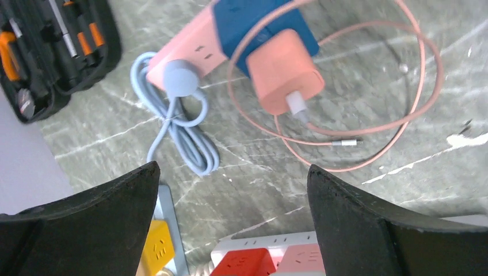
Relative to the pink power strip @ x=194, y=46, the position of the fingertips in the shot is lower.
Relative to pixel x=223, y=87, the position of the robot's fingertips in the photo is lower.
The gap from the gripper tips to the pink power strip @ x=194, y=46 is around 13.9 cm.
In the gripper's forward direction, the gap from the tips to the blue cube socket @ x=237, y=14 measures 10.7 cm.
